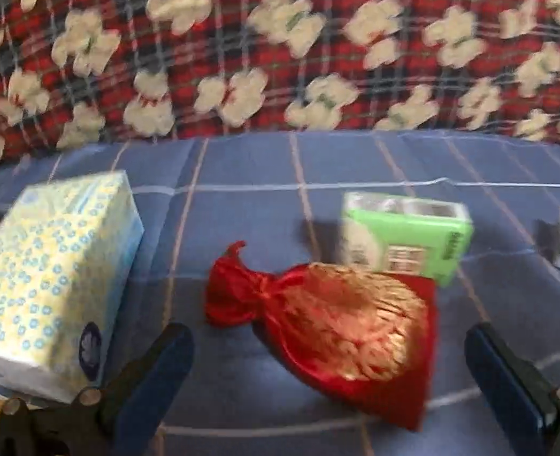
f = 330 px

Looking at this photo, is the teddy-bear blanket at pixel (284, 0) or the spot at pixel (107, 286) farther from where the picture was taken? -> The teddy-bear blanket at pixel (284, 0)
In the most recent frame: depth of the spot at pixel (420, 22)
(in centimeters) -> About 27.1 centimeters
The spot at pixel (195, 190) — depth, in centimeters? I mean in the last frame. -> About 26.0 centimeters
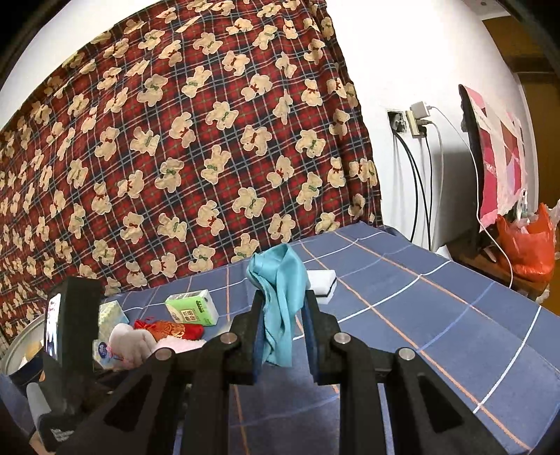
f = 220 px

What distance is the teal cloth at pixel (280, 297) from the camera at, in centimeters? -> About 10.9 centimeters
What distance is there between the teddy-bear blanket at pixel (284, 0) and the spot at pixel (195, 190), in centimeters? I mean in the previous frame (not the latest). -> About 19.3 centimeters
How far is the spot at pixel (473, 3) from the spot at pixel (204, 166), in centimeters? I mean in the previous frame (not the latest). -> About 33.3 centimeters
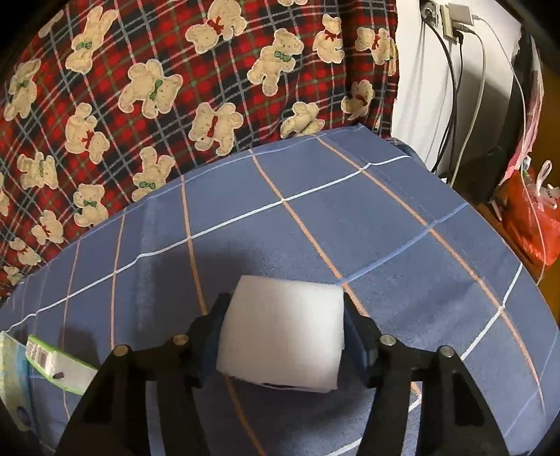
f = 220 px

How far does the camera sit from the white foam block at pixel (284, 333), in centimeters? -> About 9.0 centimeters
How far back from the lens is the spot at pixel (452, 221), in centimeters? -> About 14.9 centimeters
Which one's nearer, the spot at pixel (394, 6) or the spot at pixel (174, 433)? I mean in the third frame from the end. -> The spot at pixel (174, 433)
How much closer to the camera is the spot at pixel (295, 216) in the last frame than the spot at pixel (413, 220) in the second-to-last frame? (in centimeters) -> 43.5 centimeters
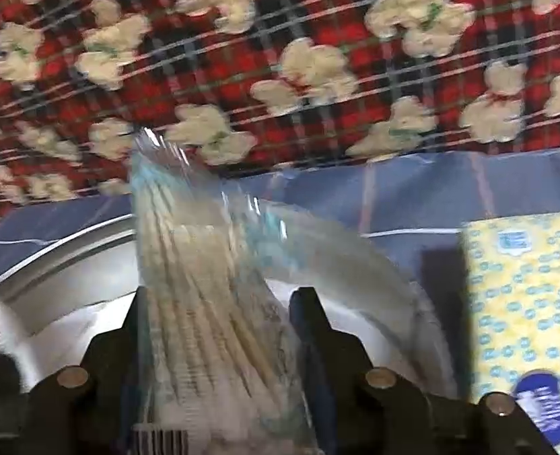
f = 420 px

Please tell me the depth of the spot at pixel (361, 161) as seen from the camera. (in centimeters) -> About 34.5 centimeters
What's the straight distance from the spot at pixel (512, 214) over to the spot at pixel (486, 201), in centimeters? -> About 2.3 centimeters
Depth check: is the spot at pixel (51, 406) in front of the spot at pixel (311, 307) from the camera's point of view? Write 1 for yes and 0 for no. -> 1
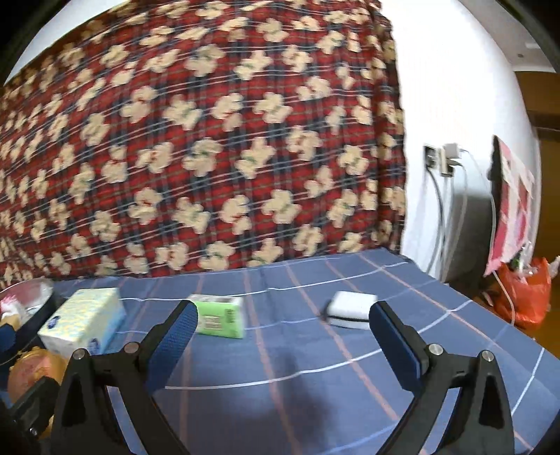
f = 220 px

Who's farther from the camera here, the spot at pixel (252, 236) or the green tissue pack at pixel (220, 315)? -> The spot at pixel (252, 236)
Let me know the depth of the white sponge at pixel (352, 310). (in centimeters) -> About 25.3 centimeters
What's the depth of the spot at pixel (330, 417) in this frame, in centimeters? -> About 13.6 centimeters
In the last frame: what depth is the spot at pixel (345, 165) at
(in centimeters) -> About 45.3 centimeters
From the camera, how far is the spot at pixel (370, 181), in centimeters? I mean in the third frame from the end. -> About 19.3 centimeters
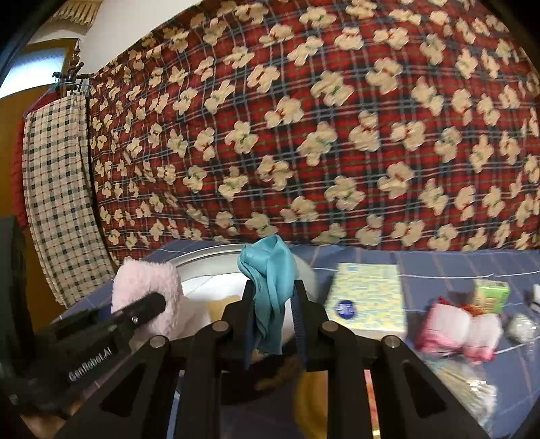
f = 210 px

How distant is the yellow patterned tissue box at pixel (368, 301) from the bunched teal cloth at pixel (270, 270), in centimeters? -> About 15.3 centimeters
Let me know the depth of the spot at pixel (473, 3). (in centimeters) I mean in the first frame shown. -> About 24.7 centimeters
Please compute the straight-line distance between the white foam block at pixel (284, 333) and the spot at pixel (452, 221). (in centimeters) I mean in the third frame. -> About 17.4 centimeters
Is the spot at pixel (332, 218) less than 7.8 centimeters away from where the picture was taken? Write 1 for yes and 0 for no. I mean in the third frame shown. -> 0
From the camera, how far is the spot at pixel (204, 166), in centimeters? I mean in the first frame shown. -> About 29.0 centimeters
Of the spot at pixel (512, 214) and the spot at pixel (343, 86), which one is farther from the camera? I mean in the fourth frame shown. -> The spot at pixel (343, 86)
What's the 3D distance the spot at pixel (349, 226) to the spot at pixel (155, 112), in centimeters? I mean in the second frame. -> About 54.0 centimeters
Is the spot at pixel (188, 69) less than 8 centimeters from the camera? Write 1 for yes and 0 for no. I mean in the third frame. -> 0
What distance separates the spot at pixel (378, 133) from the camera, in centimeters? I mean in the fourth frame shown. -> About 32.4 centimeters
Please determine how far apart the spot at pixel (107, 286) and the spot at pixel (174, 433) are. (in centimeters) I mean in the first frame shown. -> About 8.4 centimeters
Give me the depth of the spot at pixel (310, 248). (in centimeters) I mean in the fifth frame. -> About 48.8 centimeters
